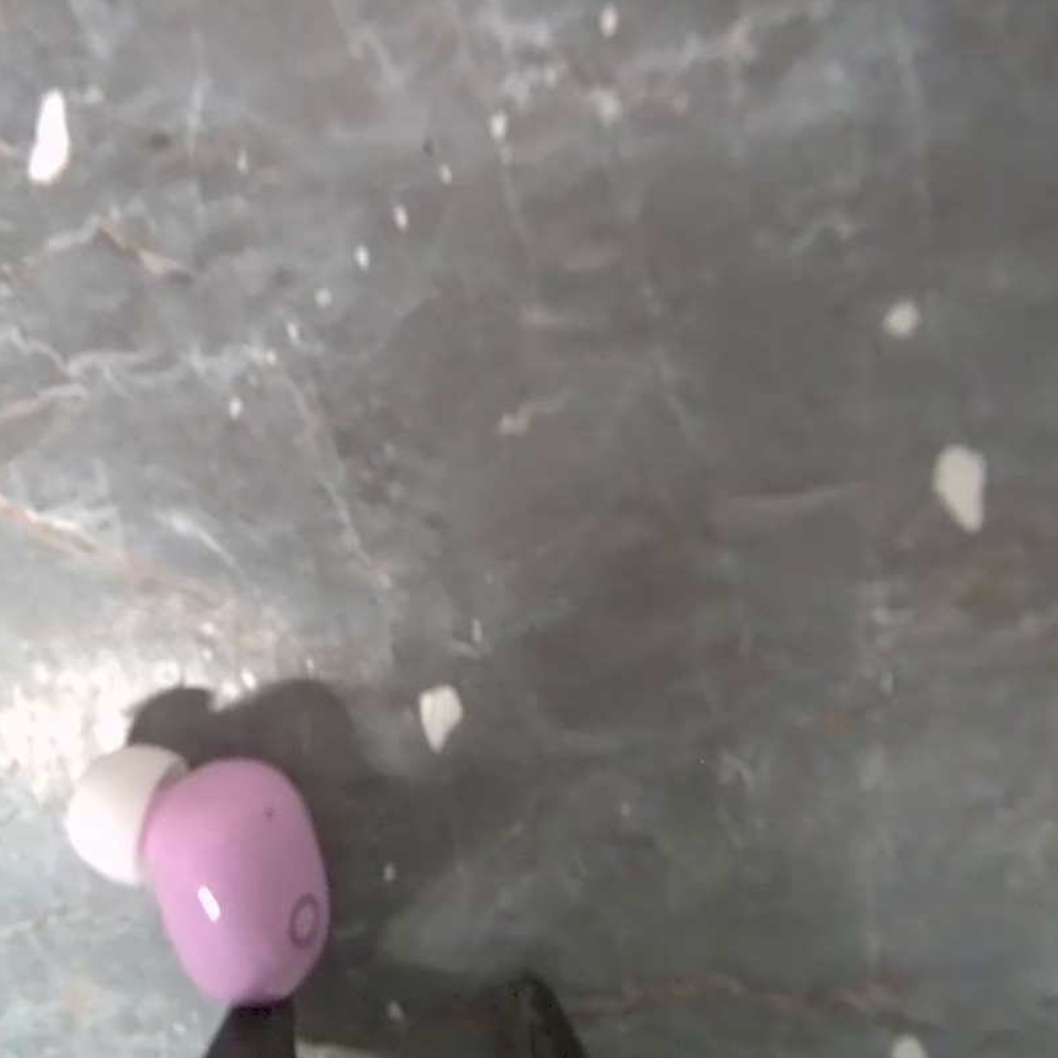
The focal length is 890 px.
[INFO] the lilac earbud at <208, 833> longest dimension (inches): 1.1
